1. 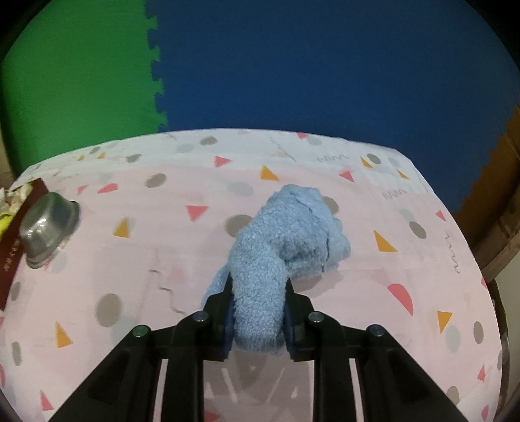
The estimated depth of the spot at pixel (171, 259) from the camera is 6 in.
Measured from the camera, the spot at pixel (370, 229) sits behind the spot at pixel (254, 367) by 3 in.
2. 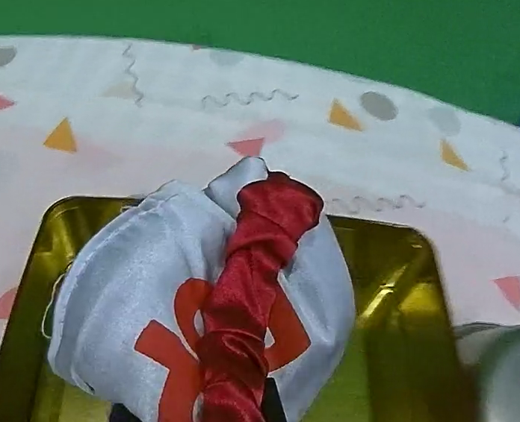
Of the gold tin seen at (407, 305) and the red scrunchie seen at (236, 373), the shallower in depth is the red scrunchie.
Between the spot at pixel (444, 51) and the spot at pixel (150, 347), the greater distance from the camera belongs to the spot at pixel (444, 51).
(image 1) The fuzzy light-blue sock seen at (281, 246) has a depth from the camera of 4 in.
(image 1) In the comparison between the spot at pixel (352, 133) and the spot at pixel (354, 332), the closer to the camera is the spot at pixel (354, 332).
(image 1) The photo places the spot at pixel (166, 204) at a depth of 8 in.
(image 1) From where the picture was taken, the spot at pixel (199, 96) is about 13 in away.
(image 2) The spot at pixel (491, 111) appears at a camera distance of 15 in.
